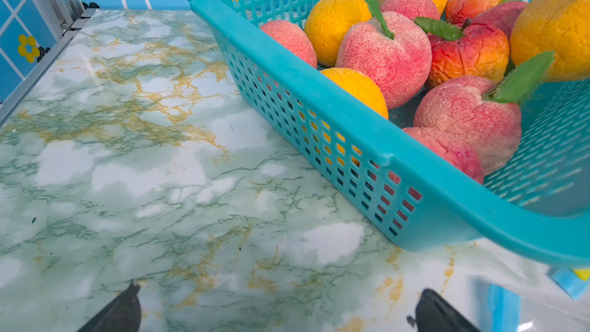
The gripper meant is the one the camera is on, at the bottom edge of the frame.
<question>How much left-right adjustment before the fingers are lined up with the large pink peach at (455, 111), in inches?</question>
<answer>4.6 right</answer>
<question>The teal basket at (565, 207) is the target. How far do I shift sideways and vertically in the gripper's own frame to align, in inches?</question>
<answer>4.0 right, 1.0 up</answer>
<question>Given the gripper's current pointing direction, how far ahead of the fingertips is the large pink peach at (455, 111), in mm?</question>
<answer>110</answer>
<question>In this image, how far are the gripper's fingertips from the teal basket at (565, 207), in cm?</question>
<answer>10.5</answer>
